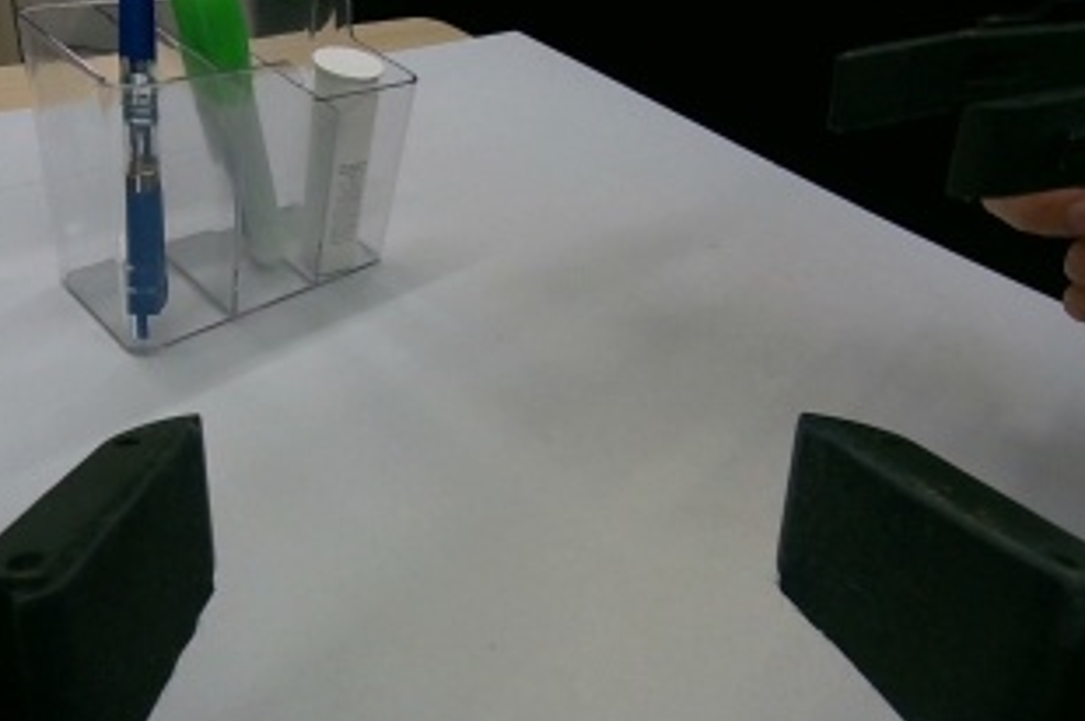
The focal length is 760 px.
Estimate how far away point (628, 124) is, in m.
0.542
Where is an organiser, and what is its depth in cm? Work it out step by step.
Position in the image: (274, 134)
Opposite edges: (48, 186), (403, 127)
Size in the image = sqrt((403 - 48)^2 + (186 - 127)^2) = 360 px
Physical size: about 13.2 cm
Distance = focal length * physical size / size in the image = 760 * 13.2 / 360 = 27.9 cm
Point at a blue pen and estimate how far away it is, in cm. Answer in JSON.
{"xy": [145, 281], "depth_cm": 25.9}
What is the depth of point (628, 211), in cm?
44.1
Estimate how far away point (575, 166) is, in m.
0.472
